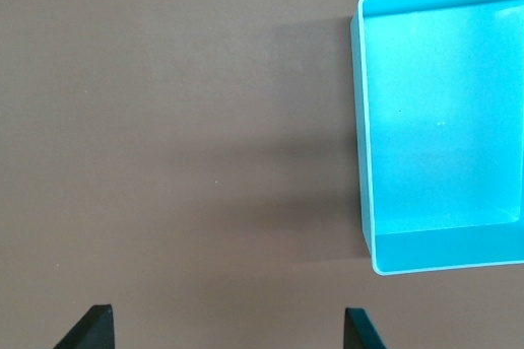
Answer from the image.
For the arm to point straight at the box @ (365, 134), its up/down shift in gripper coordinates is 7.3 centimeters up.
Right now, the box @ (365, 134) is 32.8 centimeters from the gripper tips.
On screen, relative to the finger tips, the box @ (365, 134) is higher.
